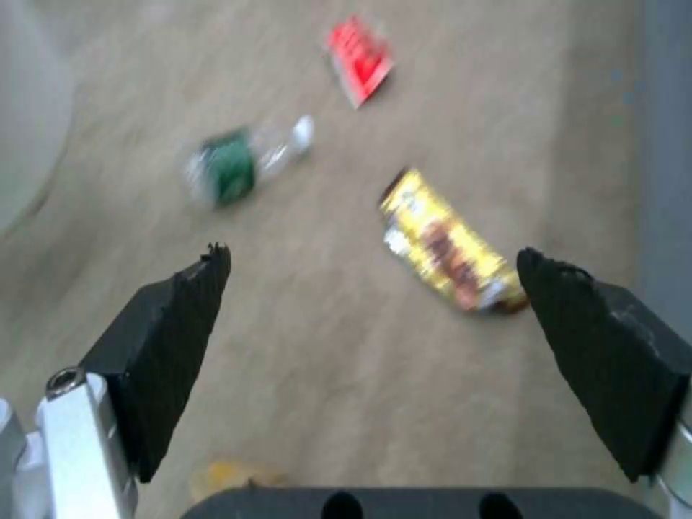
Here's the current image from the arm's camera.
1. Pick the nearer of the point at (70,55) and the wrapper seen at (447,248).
The wrapper seen at (447,248).
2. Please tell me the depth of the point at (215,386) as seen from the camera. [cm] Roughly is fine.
36 cm.
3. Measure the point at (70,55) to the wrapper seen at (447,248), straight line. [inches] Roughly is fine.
27 in.
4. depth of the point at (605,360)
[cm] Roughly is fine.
9 cm.
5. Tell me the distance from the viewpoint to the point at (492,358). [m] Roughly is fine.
0.39 m.
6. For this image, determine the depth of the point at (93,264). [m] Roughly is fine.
0.42 m.
